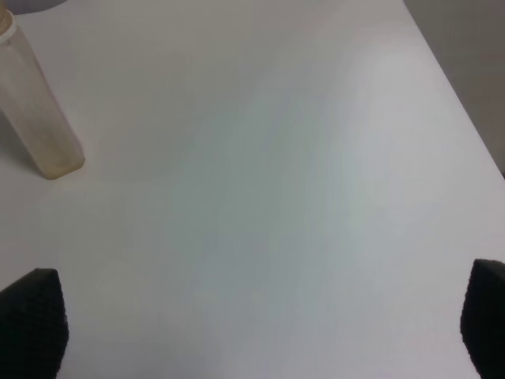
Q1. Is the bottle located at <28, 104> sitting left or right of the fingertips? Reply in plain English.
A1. In the photo, the bottle located at <28, 104> is found to the left of the gripper.

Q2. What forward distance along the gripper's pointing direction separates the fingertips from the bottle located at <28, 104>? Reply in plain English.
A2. In the pointing direction, the distance still to close between the jaws and the bottle located at <28, 104> is 33.7 cm.

